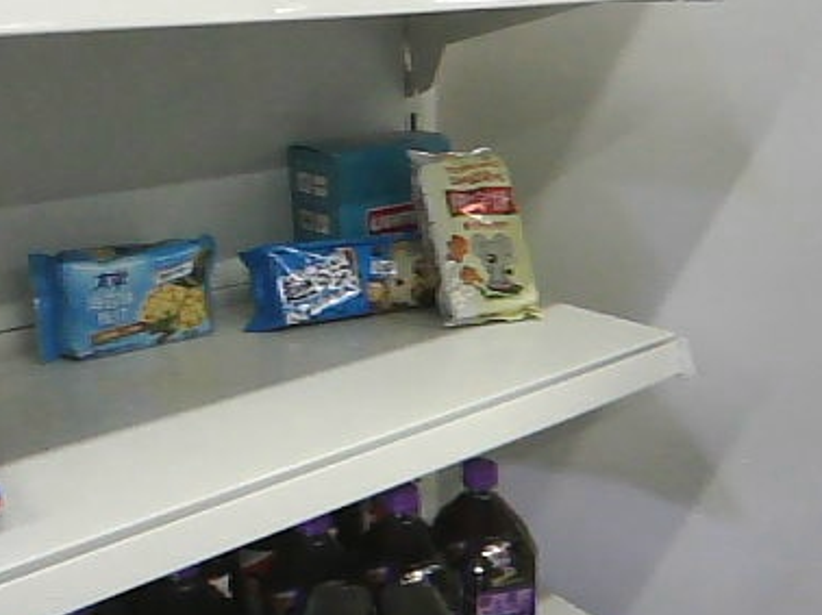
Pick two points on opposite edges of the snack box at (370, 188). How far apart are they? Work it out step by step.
Real size ≈ 9.0 cm
Endpoints: (366, 137), (375, 232)
Apparent size = √((375 − 366)² + (232 − 137)²) = 95 px
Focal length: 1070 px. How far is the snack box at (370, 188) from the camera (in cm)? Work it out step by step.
Depth = focal length × real size / apparent size = 1070 × 9.0 / 95 = 101.4 cm
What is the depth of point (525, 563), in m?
0.959
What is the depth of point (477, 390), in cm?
81.1
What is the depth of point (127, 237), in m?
0.977
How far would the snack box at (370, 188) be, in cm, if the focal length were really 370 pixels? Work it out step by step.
Depth = focal length × real size / apparent size = 370 × 9.0 / 95 = 35.1 cm
